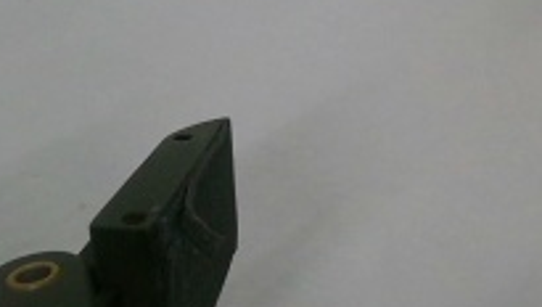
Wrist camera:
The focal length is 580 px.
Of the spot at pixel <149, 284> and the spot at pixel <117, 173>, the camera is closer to the spot at pixel <149, 284>.
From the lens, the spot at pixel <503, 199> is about 7.3 inches away.
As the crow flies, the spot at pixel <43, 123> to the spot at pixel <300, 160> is 2.8 inches.
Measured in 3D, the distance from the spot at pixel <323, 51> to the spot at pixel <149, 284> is 5.3 inches.
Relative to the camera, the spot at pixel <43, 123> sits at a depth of 6.4 inches.
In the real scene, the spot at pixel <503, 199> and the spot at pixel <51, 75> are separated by 5.7 inches, point to point.
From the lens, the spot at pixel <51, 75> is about 6.7 inches away.
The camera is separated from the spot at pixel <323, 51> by 7.7 inches.
